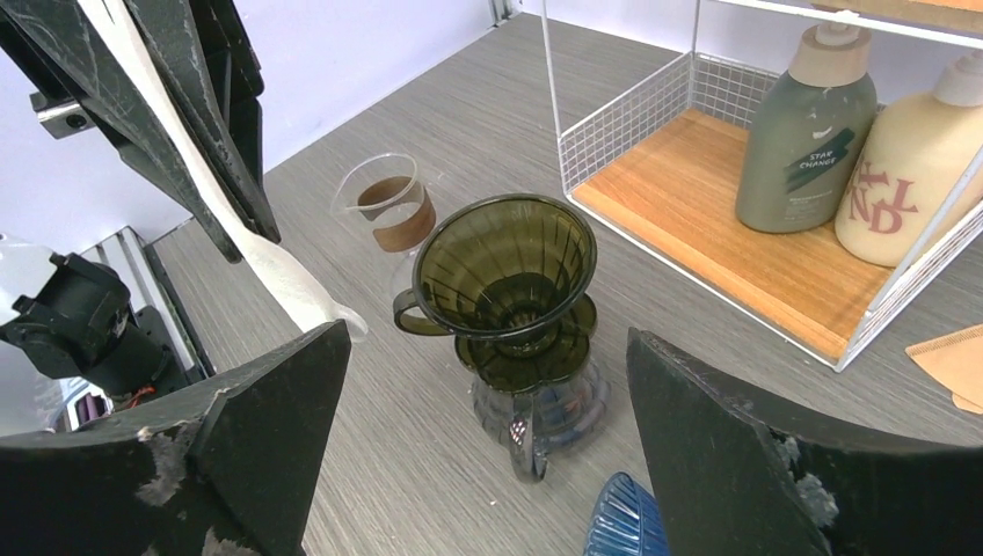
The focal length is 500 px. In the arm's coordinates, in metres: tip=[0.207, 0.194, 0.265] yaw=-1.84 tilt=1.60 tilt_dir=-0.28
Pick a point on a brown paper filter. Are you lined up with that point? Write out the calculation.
Brown paper filter: pixel (947, 356)
Spot straight below the gripper: (575, 548)
Offset right in the picture ≈ 0.279 m
Offset up in the picture ≈ 0.109 m
Picture right, in the arm's axes = (cos(yaw), sin(yaw)) = (cos(-1.84), sin(-1.84)) = (-0.266, -0.964)
Picture up, in the arm's axes = (-sin(yaw), cos(yaw)) = (0.964, -0.266)
Move = offset right · picture right + offset up · picture up = 0.279 · (-0.266, -0.964) + 0.109 · (0.964, -0.266) = (0.031, -0.298) m
Target = tip + move = (0.207, 0.194) + (0.031, -0.298) = (0.238, -0.104) m
Length of the move = √(0.031² + (-0.298)²) = 0.300 m
Lined up (within 0.02 m)? 0.300 ≥ 0.02, so no
